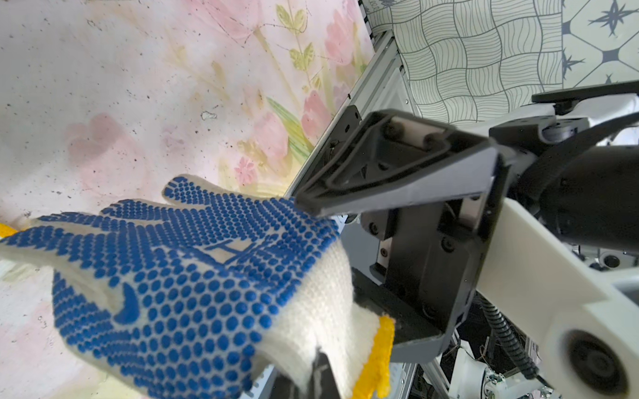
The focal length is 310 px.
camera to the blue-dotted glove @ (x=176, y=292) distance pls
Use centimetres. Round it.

9 centimetres

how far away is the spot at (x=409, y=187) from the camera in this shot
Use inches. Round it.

5 inches

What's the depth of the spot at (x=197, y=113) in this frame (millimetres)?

307 millimetres

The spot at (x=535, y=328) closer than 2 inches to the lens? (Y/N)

N

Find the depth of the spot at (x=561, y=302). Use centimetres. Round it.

13 centimetres

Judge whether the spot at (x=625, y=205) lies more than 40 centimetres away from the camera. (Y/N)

N

